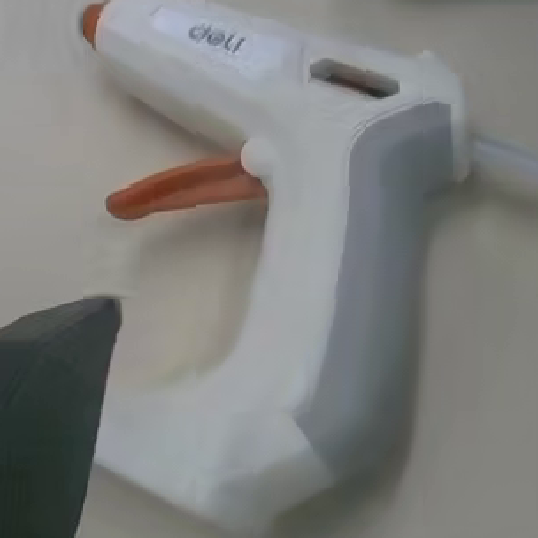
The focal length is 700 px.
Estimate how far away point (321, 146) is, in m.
0.16
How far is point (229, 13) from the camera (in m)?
0.19
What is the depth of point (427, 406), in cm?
16.0
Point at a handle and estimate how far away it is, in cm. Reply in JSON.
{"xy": [303, 404], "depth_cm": 13.5}
